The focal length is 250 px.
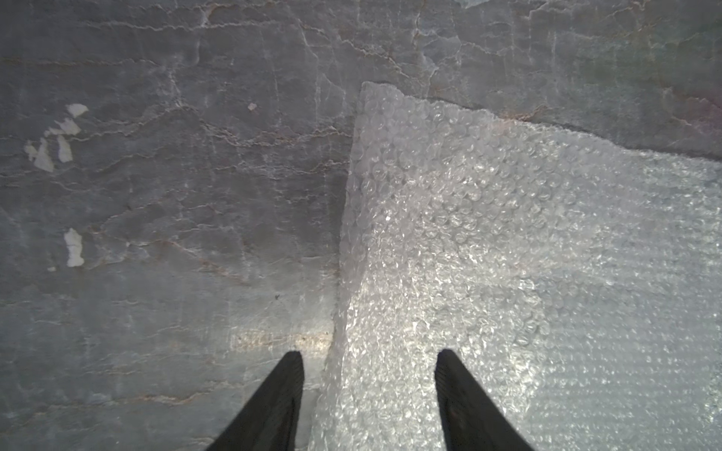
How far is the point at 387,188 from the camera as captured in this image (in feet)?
0.547

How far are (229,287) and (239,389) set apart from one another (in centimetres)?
6.2

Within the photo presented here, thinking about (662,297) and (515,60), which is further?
(662,297)

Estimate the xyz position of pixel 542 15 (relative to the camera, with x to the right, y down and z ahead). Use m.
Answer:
(0.128, -0.139, 0.181)

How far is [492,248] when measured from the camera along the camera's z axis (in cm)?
18.5

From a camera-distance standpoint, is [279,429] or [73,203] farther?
[73,203]

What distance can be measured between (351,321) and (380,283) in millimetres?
30

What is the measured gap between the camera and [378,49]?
6.29 inches

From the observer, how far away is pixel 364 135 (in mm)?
162

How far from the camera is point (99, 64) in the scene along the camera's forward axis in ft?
0.435

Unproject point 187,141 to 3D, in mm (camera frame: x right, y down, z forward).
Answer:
(-100, -43, 143)

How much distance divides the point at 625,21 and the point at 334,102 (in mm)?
236

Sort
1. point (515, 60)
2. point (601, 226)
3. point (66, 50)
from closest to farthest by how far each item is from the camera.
point (66, 50) → point (515, 60) → point (601, 226)

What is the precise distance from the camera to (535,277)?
19.3cm

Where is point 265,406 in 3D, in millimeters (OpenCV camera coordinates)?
(-25, 44, 65)

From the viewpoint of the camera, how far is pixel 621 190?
204 millimetres

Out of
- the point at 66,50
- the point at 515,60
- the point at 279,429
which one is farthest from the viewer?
the point at 515,60

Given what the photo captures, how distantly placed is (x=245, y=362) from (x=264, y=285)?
1.85 inches

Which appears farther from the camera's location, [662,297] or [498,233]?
[662,297]

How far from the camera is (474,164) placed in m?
0.177

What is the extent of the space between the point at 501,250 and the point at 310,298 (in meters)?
0.140

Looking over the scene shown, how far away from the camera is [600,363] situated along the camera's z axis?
8.33 inches

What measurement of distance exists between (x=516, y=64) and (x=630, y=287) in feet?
0.652
